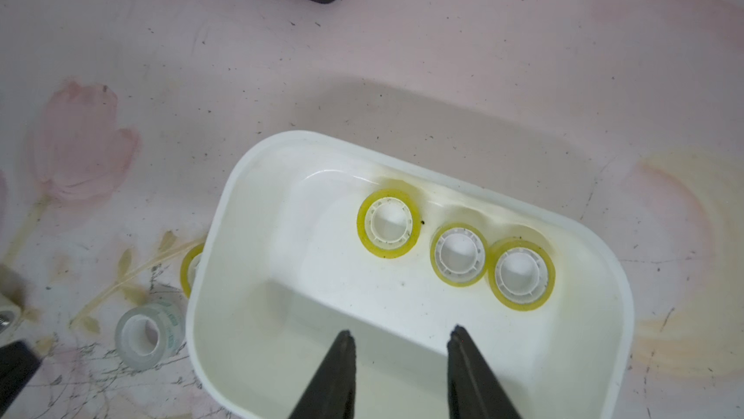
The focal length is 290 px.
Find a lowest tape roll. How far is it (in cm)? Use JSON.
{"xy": [151, 327], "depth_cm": 25.1}
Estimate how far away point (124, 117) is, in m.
0.272
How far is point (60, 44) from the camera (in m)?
0.285
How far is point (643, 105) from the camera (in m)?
0.225
